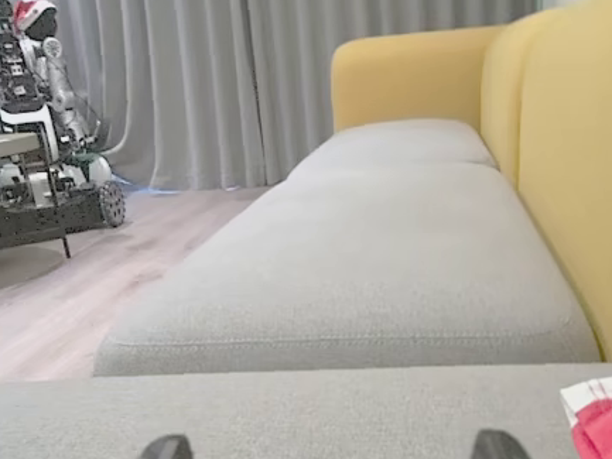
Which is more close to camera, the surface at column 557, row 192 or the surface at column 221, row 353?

surface at column 221, row 353

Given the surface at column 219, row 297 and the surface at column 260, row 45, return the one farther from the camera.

surface at column 260, row 45

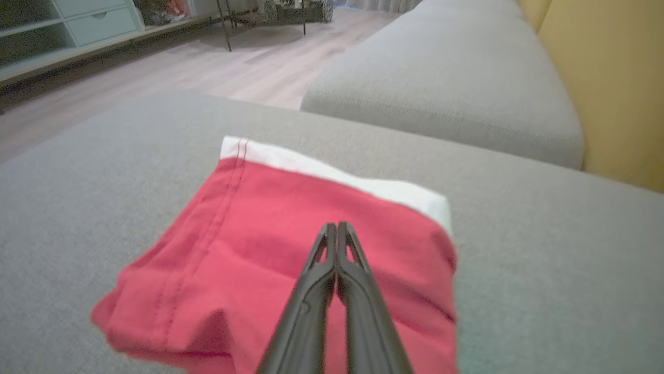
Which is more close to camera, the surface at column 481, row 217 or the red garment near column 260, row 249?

red garment near column 260, row 249

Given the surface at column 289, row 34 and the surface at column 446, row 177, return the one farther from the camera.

surface at column 289, row 34

